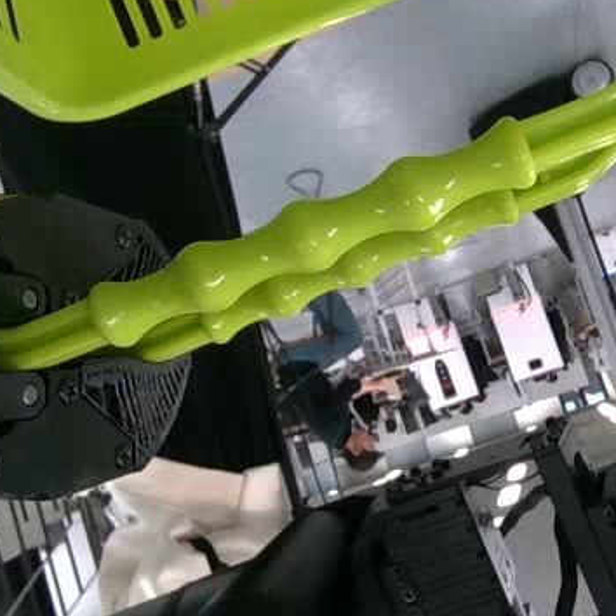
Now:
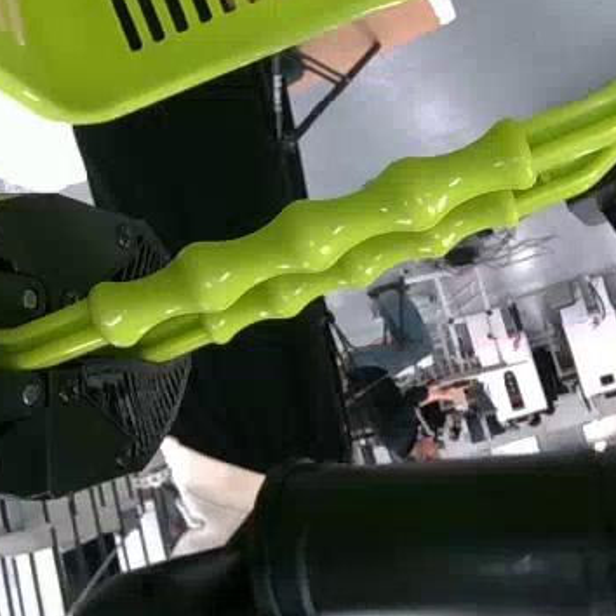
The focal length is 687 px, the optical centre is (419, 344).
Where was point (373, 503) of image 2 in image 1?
moved
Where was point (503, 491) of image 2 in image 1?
moved
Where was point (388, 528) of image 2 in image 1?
moved
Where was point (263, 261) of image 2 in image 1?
moved
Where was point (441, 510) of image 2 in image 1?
moved
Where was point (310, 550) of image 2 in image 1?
moved
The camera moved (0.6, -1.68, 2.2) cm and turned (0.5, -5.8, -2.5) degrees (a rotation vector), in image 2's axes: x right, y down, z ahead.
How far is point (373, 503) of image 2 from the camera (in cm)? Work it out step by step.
Same point in image 1: it moved, so can't triangulate
Estimated depth: about 30.1 cm
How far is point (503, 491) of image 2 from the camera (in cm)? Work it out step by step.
Same point in image 1: it moved, so can't triangulate
Estimated depth: about 28.9 cm
